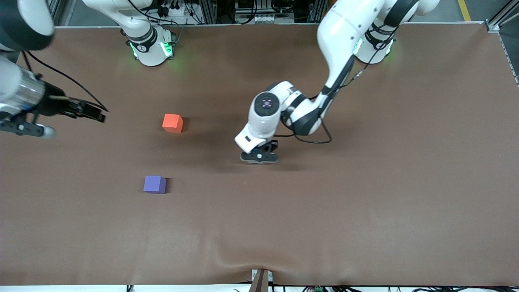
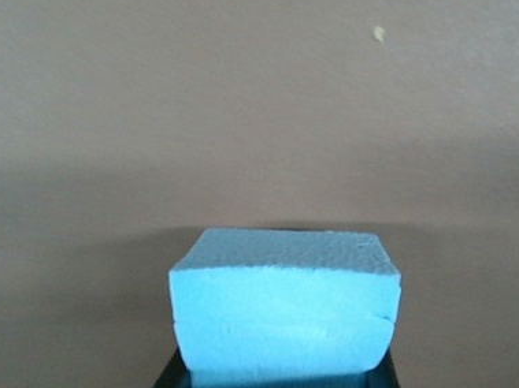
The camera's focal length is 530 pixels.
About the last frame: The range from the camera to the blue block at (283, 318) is 12.6 centimeters.
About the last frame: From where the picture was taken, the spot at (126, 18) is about 20.0 centimeters away.
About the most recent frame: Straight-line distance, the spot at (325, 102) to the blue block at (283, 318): 10.3 centimeters.
